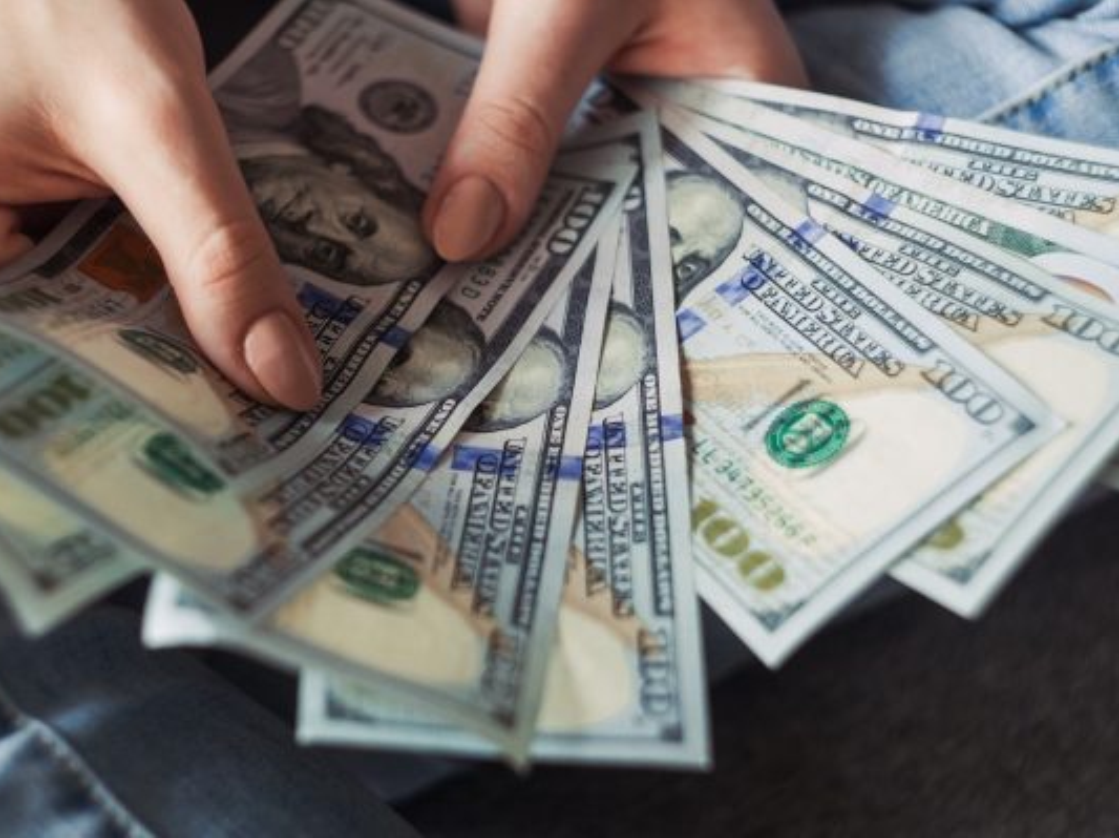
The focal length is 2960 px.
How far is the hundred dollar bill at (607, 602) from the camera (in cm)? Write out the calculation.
Edge pixels: (652, 114), (648, 763)
Actual span: about 11.2 cm
Span in the image = sqrt((652 - 648)^2 + (763 - 114)^2) = 649 px
Distance = focal length * actual span / span in the image = 2960 * 11.2 / 649 = 51.1 cm
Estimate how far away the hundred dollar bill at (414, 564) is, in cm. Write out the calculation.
Edge pixels: (603, 235), (498, 754)
Actual span: about 9.1 cm
Span in the image = sqrt((603 - 498)^2 + (754 - 235)^2) = 530 px
Distance = focal length * actual span / span in the image = 2960 * 9.1 / 530 = 50.8 cm
